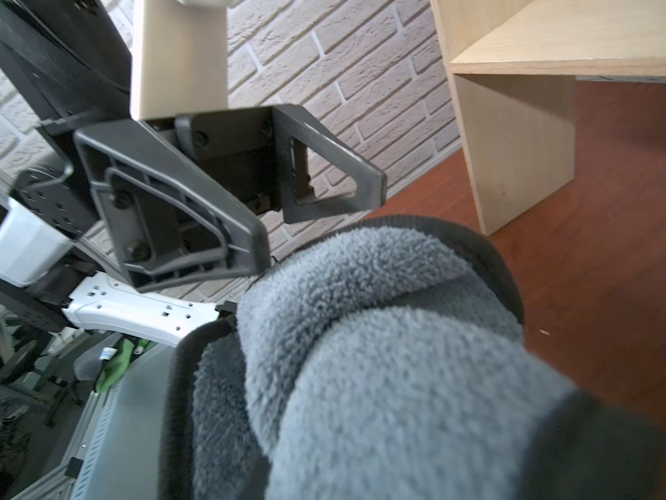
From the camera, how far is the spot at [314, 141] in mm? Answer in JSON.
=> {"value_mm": 141}
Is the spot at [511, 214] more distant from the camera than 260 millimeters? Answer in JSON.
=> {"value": true}
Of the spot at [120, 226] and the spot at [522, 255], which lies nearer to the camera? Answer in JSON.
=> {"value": "spot at [120, 226]"}
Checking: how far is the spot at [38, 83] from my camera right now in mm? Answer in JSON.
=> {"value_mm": 141}
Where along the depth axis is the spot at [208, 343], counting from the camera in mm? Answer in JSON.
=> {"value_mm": 78}
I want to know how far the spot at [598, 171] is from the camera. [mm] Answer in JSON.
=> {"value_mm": 426}
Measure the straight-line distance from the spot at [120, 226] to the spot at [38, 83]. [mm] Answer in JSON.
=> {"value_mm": 108}
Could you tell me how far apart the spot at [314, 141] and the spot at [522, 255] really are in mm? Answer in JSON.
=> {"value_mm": 376}
